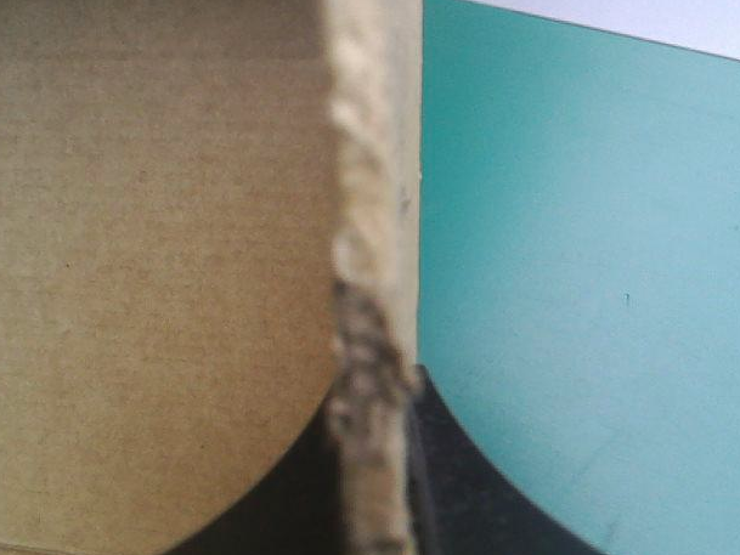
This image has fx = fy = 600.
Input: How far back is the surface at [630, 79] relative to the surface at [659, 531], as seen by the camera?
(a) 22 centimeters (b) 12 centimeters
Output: b
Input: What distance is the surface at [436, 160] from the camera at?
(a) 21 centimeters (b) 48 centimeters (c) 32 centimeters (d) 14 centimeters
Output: b
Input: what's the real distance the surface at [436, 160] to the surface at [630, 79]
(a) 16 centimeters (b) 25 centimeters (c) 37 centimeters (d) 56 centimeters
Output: a
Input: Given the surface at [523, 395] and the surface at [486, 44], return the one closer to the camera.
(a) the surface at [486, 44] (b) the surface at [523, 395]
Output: b
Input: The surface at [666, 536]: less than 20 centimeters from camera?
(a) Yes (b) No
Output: b
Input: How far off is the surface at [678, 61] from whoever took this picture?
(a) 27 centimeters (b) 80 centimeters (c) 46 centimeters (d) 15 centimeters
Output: c
